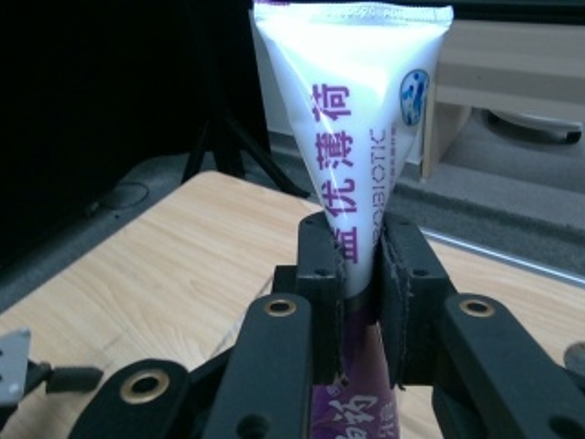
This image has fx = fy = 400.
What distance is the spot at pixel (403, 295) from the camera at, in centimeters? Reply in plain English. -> From the viewpoint of this photo, the spot at pixel (403, 295) is 7.6 centimeters away.
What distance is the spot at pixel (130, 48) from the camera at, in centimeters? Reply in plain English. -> From the viewpoint of this photo, the spot at pixel (130, 48) is 146.2 centimeters away.
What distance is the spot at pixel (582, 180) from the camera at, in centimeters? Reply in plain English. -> From the viewpoint of this photo, the spot at pixel (582, 180) is 138.6 centimeters away.
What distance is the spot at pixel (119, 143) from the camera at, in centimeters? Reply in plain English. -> From the viewpoint of this photo, the spot at pixel (119, 143) is 157.4 centimeters away.
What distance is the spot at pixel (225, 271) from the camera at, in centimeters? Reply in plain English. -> From the viewpoint of this photo, the spot at pixel (225, 271) is 46.3 centimeters away.
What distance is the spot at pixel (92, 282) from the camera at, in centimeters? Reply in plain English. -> From the viewpoint of this photo, the spot at pixel (92, 282) is 48.1 centimeters away.
